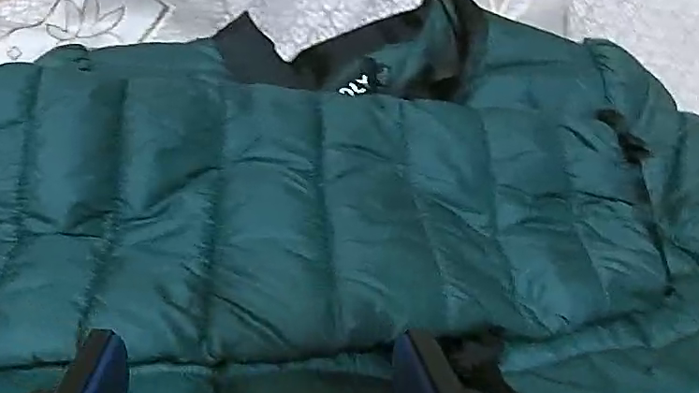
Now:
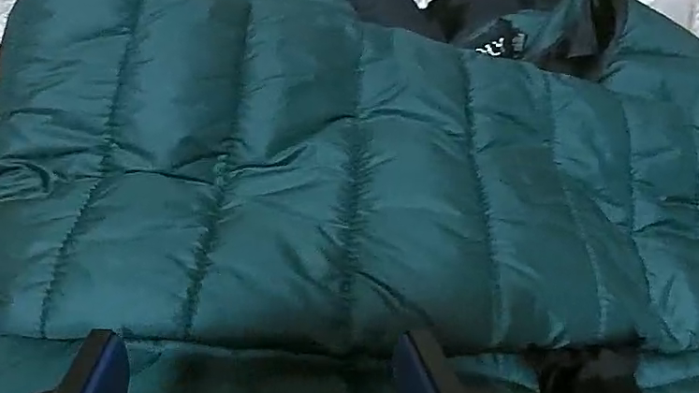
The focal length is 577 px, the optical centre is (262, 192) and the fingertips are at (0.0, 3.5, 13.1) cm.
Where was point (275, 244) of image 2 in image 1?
[149, 281]
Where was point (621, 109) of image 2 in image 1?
[480, 123]
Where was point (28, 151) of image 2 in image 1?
out of view
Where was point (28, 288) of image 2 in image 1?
out of view
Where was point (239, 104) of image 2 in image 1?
[120, 171]
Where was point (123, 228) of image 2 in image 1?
[34, 280]
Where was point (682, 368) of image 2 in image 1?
[554, 350]
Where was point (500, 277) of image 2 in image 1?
[341, 289]
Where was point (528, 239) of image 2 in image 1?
[373, 253]
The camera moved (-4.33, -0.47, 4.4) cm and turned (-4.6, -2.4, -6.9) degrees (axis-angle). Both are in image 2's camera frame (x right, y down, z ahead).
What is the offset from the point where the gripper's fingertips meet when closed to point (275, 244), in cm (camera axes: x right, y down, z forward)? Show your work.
Same point in image 1: (149, 281)
Lens distortion: small
With the camera's turn undone = (149, 281) rotated by (4.6, 2.4, 6.9) degrees = (168, 221)
Disparity in x = 168 − 275 = -107 px
Pixels from centre = 168 − 262 = -94 px
Depth = (focal length × move right − pixels from centre × move ahead) ÷ disparity = (577 × (-4.33) − (-94) × 4.4) ÷ (-107) = (-2498.41 − (-413.6)) ÷ (-107) = -2084.81 ÷ (-107) = 19.5 cm
Right of the camera = (x − centre x) × depth ÷ focal length = (275 − 262) × 19.5 ÷ 577 = 0.4 cm
Down from the camera = (y − centre y) × depth ÷ focal length = (244 − 192) × 19.5 ÷ 577 = 1.8 cm
From the fingertips = (right, down, depth) − fingertips = (0.4, 1.8, 19.5) − (0.0, 3.5, 13.1) = (0.4, -1.7, 6.4) cm
Between the fingers? no
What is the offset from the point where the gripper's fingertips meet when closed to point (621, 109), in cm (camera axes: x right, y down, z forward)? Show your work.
Same point in image 1: (480, 123)
Lens distortion: too large to triangulate
Depth ≈ 24.9 cm
Right of the camera ≈ 18.2 cm
Down from the camera ≈ -4.2 cm
From the fingertips = (right, down, depth) − fingertips = (18.2, -4.2, 24.9) − (0.0, 3.5, 13.1) = (18.2, -7.7, 11.8) cm
Between the fingers? no
